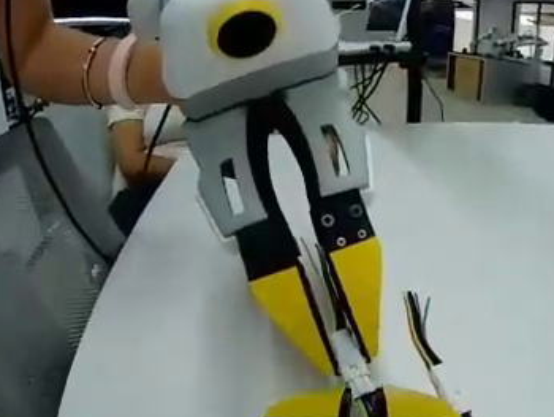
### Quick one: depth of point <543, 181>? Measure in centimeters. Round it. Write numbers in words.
thirty-three centimetres

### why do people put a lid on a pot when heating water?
the lid traps heat and steam, so the water boils faster.

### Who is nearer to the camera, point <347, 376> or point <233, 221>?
point <347, 376>

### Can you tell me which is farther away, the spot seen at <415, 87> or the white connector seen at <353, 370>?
the spot seen at <415, 87>

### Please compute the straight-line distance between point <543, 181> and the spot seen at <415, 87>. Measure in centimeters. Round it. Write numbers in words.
forty-five centimetres

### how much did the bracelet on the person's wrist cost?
i can't tell its price from the photo.

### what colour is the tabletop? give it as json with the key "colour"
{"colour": "white"}

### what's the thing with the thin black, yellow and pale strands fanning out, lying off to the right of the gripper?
a bundle of wires

